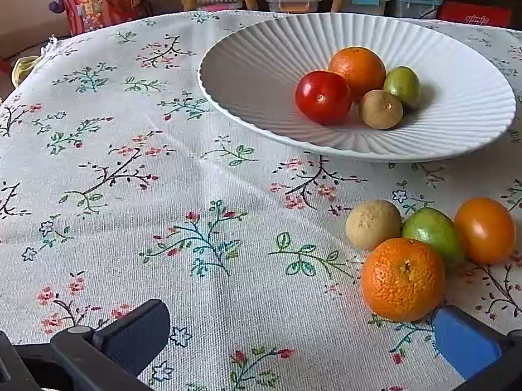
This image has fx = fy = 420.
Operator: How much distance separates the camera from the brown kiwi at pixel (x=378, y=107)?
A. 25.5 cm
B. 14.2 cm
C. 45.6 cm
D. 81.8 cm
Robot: A.
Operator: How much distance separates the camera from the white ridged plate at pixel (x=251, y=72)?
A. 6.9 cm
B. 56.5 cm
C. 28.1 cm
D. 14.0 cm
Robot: C.
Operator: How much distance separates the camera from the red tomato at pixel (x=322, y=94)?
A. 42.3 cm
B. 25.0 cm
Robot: B.
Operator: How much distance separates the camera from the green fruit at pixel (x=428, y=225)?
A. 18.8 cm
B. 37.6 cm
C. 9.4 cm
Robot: A.
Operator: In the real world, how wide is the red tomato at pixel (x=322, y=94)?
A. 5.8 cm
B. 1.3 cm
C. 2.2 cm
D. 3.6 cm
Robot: D.
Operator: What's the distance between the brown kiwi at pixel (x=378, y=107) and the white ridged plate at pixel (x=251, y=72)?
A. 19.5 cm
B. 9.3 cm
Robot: B.
